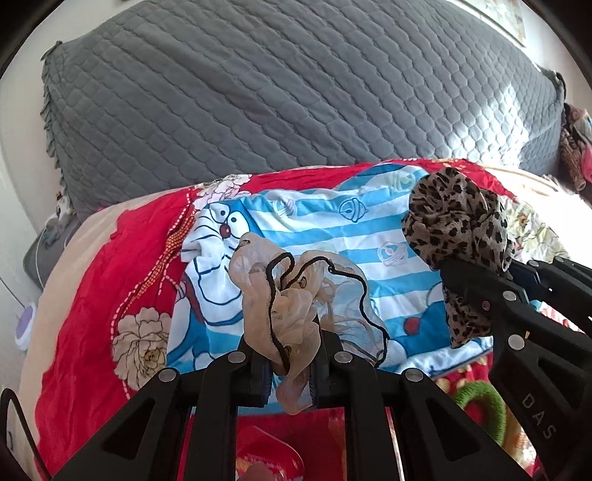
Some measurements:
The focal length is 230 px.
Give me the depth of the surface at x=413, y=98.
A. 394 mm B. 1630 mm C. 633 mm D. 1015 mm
A.
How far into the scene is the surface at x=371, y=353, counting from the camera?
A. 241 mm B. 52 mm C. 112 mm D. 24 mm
C.
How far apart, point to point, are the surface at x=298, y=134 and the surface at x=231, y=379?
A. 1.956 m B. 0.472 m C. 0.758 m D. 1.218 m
B.
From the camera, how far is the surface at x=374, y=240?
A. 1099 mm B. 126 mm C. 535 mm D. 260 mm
D.
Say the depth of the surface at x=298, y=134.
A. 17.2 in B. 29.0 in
A.
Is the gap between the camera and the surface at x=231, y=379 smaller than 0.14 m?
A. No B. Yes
B.
